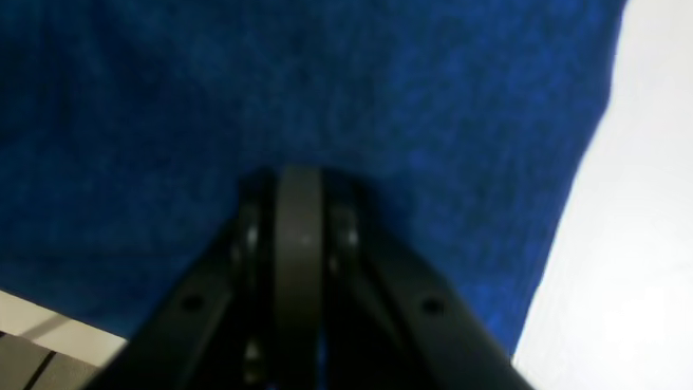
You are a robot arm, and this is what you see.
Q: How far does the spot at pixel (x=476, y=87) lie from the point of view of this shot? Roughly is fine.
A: Its depth is about 6 inches.
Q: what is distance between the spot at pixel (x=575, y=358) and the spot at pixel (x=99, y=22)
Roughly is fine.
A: Approximately 6 inches.
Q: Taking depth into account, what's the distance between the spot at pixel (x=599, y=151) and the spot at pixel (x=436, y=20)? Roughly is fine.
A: Estimated: 2 inches.
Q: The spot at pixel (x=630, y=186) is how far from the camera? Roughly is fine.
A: Depth: 6 inches.
